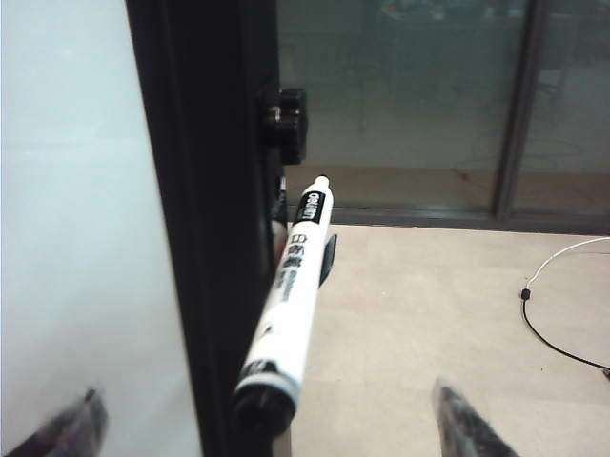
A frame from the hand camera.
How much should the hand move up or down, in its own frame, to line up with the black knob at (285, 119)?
Go 4.4 centimeters up.
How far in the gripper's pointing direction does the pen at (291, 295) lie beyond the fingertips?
The pen at (291, 295): 3.5 centimeters.
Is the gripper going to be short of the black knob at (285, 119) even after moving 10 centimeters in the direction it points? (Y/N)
N.
